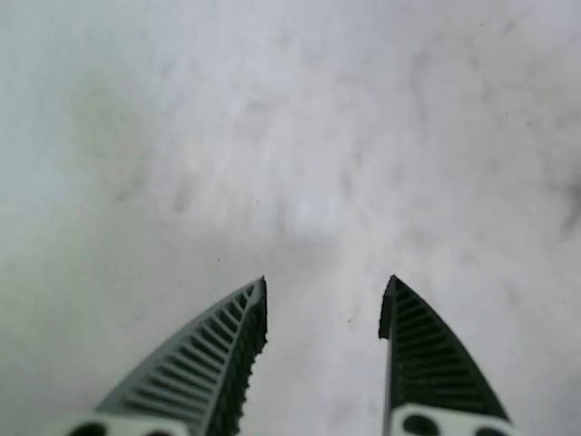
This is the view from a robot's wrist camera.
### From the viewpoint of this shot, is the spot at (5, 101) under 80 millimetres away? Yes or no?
No.

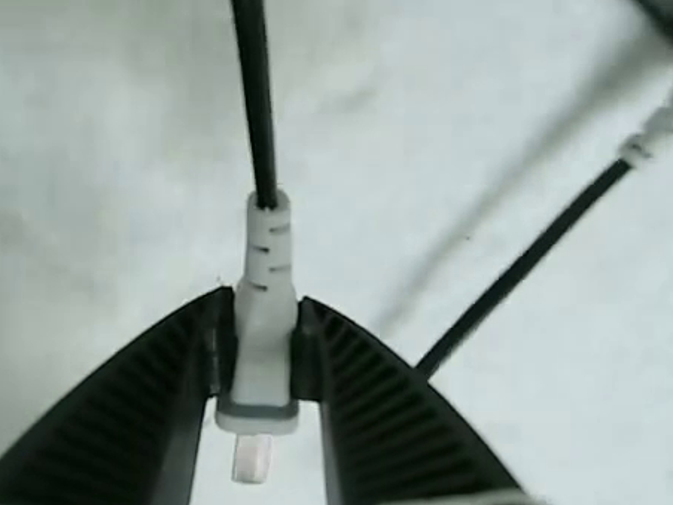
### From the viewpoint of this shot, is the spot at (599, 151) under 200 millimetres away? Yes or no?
Yes.

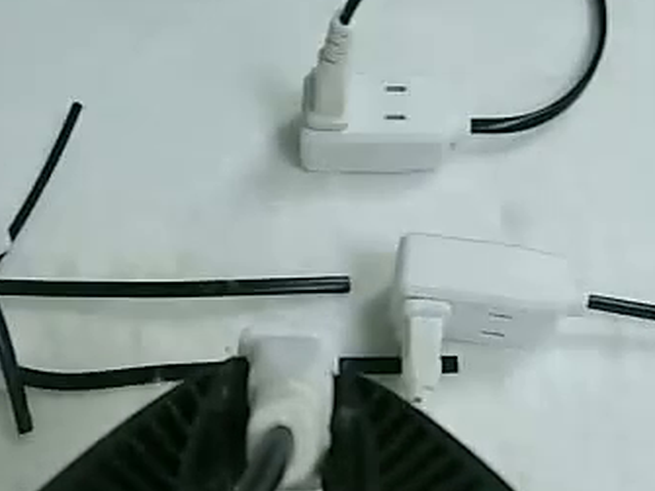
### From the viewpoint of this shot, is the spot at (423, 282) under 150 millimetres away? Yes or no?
No.

